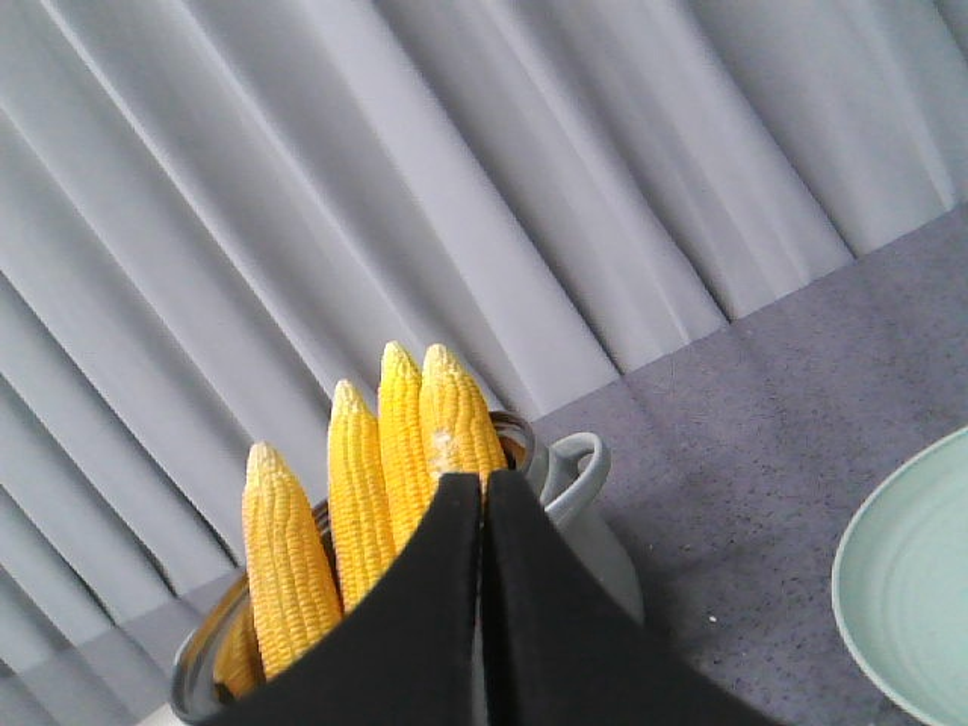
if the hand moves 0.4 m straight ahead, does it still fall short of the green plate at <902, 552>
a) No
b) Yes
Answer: a) No
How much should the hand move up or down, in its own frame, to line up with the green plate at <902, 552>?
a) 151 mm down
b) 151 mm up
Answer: a) 151 mm down
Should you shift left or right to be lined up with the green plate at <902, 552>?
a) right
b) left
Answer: a) right
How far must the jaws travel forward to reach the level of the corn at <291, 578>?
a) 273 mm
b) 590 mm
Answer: a) 273 mm
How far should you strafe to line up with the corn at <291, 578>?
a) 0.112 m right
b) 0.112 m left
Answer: b) 0.112 m left
